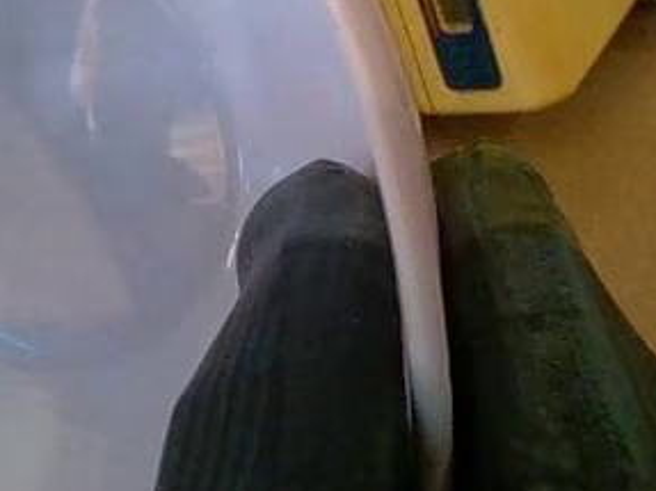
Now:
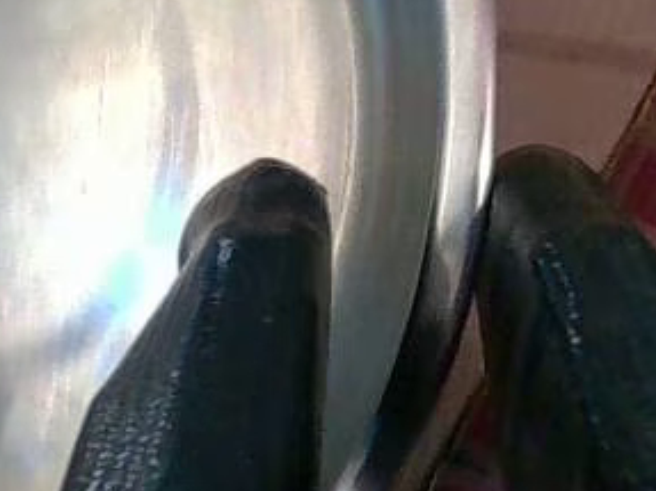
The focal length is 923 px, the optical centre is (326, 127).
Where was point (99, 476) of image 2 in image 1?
on the gripper
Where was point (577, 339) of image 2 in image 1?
on the gripper
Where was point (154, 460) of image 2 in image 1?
on the gripper
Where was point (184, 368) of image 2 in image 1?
on the gripper
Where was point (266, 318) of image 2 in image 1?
on the gripper
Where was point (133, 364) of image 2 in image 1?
on the gripper
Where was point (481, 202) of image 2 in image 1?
on the gripper
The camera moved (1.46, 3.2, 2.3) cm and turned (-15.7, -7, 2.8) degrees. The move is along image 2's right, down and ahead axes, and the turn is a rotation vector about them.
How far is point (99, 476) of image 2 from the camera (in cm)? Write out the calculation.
In image 1: it moves with the camera, so can't triangulate
Depth by eye ≈ 5.9 cm
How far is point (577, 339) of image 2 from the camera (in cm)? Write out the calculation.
In image 1: it moves with the camera, so can't triangulate
Depth by eye ≈ 6.6 cm
